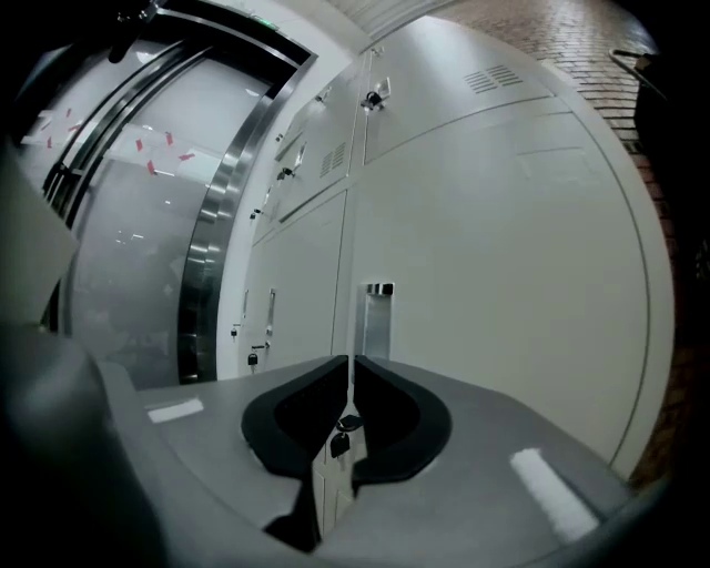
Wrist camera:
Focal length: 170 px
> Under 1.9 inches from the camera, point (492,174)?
No
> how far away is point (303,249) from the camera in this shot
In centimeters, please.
Around 31 centimeters
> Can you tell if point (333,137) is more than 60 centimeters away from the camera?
No
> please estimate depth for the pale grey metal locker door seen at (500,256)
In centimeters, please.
Around 11 centimeters
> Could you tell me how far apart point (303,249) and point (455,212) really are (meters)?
Around 0.26 meters
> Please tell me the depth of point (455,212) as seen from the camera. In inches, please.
Around 5 inches
